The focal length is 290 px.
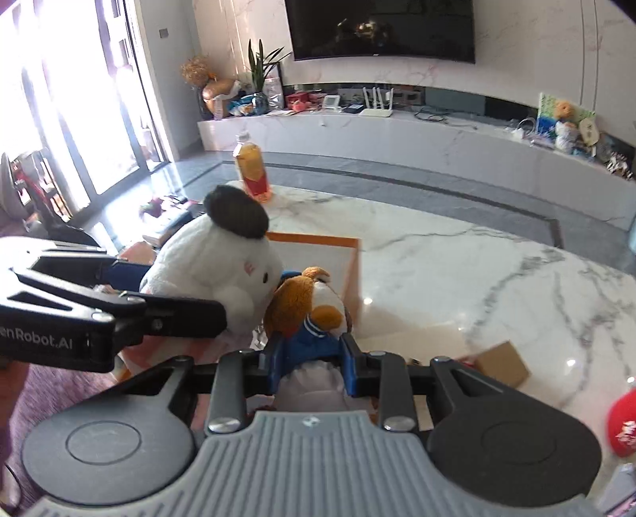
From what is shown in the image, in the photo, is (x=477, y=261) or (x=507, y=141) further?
(x=507, y=141)

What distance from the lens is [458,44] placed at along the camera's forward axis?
3.679ft

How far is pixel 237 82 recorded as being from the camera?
7.232 feet

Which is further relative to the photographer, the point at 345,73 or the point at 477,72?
the point at 345,73

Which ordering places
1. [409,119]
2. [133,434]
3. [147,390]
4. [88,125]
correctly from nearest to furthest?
[133,434] → [147,390] → [409,119] → [88,125]

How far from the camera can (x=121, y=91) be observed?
81.94 inches

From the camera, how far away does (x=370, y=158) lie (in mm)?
1964

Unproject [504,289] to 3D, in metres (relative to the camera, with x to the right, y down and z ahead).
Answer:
(0.339, 0.033, 0.439)

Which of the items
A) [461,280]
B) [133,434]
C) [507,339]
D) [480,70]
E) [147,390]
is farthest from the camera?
[480,70]

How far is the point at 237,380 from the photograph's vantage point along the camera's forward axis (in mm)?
77

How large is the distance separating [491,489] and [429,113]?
2062 millimetres

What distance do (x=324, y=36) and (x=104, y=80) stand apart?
2.171 m

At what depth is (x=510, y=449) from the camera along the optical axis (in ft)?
0.138

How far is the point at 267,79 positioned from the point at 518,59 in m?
1.844

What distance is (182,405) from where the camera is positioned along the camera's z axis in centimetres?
6.9

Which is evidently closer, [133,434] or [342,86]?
[133,434]

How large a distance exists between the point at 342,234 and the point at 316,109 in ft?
6.015

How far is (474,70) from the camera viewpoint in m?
1.236

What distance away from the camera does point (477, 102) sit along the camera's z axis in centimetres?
141.6

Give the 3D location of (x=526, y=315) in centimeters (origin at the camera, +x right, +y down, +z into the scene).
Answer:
(35.5, 7.5, 39.0)

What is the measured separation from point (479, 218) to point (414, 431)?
1580 millimetres

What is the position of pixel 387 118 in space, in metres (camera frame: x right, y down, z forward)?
(0.492, -0.990, 1.692)

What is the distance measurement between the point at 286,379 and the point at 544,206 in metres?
1.943
